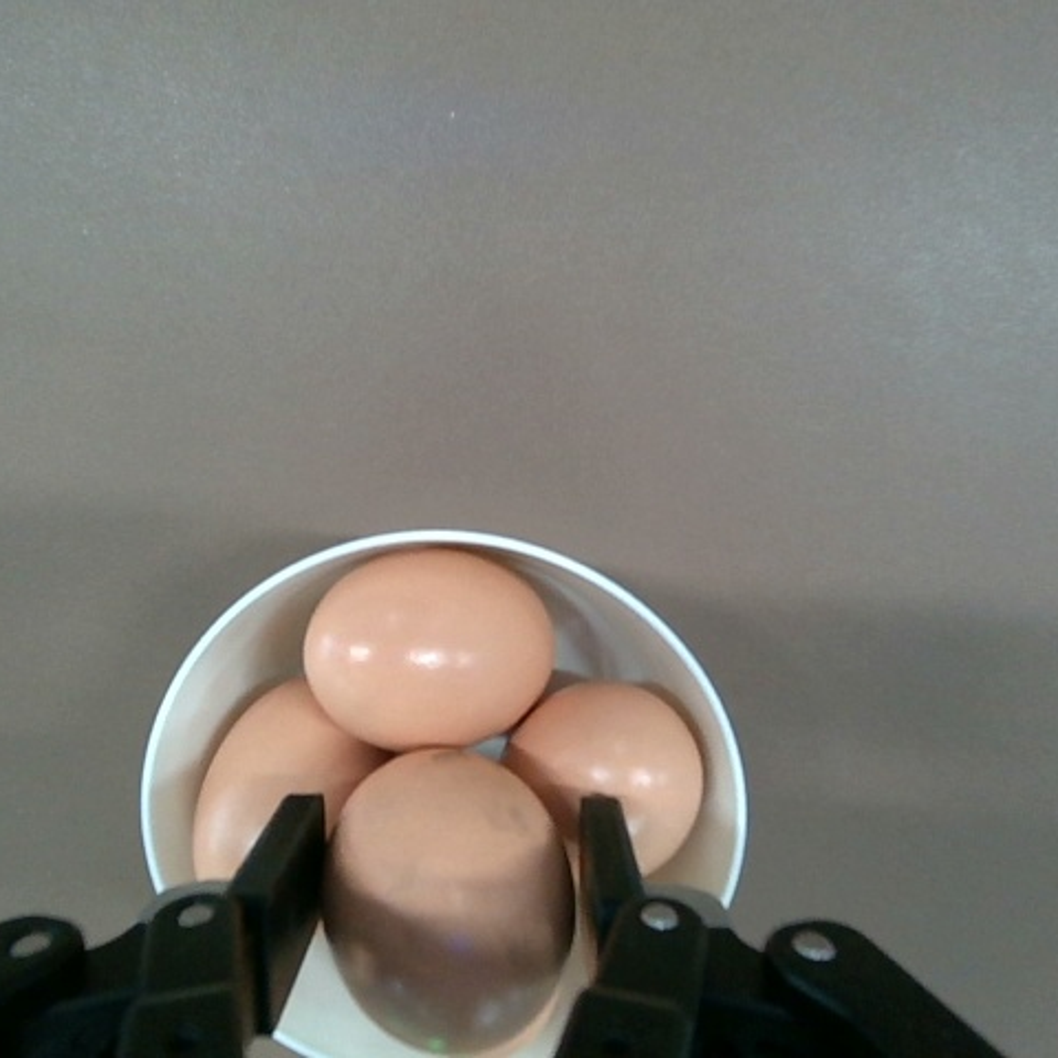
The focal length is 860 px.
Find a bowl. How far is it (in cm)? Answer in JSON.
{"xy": [609, 633], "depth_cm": 19.4}
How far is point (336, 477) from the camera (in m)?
0.20
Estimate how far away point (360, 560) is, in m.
0.17
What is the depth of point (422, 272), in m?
0.19
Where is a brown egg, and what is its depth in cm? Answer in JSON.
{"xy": [448, 887], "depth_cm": 13.5}
